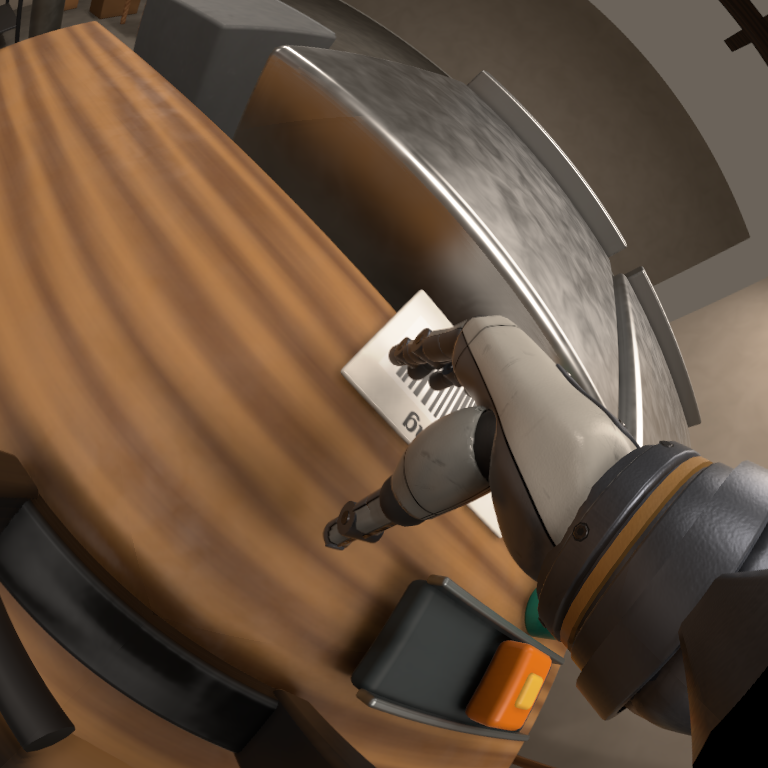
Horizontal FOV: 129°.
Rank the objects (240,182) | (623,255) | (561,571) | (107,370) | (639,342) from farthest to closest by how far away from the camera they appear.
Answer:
(623,255) > (639,342) > (240,182) > (107,370) > (561,571)

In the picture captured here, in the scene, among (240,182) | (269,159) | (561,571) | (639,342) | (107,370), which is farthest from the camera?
(639,342)

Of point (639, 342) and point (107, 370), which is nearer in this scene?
point (107, 370)

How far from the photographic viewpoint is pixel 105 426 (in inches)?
5.89

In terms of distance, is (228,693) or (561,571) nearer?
(561,571)

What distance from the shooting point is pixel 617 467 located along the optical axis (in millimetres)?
62

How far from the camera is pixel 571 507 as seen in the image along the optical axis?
0.206ft

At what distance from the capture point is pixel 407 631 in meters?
0.173

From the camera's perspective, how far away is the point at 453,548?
263 mm

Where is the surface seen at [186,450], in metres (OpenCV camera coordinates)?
(-0.116, 0.039, 0.175)

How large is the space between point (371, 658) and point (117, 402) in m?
0.218

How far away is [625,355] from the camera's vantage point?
538 mm

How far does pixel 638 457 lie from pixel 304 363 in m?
0.215

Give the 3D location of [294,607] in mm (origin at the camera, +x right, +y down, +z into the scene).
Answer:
(-57, 141, 179)

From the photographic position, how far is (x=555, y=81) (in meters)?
3.659

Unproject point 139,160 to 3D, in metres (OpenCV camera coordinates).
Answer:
(-0.213, -0.194, 0.197)

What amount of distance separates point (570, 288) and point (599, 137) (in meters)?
6.424

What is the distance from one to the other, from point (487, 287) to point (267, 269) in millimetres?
228

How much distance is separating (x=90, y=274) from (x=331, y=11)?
257.73 inches

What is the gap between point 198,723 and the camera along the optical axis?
0.095 metres

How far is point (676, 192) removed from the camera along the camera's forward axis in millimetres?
3716

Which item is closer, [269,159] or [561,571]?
[561,571]
